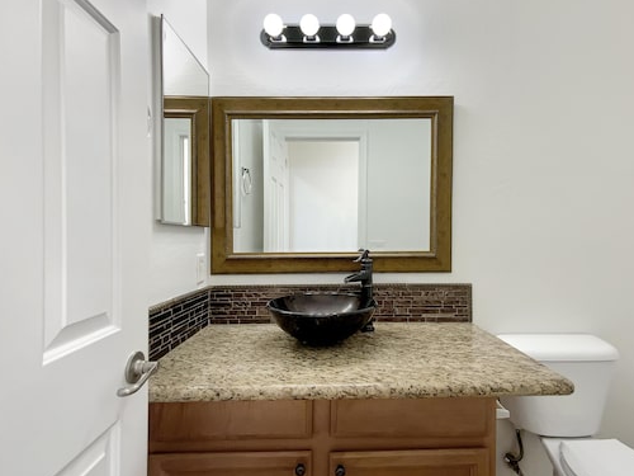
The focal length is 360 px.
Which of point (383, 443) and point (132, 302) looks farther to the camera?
point (383, 443)

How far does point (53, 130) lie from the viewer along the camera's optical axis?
0.54 meters

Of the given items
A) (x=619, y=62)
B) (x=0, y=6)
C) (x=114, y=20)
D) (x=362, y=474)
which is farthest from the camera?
(x=619, y=62)

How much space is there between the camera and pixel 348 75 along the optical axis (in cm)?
150

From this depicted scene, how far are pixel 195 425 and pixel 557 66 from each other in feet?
6.20

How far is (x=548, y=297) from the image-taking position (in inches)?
58.6

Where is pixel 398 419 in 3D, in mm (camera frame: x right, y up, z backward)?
(221, -484, -948)

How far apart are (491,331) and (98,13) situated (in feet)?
5.31

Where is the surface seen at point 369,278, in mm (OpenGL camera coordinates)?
(204, -154, -1356)

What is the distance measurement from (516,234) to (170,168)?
1386 millimetres

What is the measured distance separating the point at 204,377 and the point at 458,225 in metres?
1.13

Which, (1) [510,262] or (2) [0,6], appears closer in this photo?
(2) [0,6]

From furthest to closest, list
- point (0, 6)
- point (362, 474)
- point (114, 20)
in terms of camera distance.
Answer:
point (362, 474) > point (114, 20) > point (0, 6)

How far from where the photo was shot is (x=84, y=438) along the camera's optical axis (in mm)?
593

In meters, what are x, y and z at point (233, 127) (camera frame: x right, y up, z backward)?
(-0.34, 0.46, -1.51)

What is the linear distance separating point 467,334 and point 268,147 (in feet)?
3.56

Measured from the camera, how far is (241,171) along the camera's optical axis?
151 cm

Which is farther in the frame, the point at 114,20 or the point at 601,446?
the point at 601,446

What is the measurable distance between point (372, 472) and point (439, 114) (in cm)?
130

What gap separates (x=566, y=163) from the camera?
4.84 ft

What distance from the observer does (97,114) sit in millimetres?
631

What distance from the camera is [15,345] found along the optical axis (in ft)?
1.53

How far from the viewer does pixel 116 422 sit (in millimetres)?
686
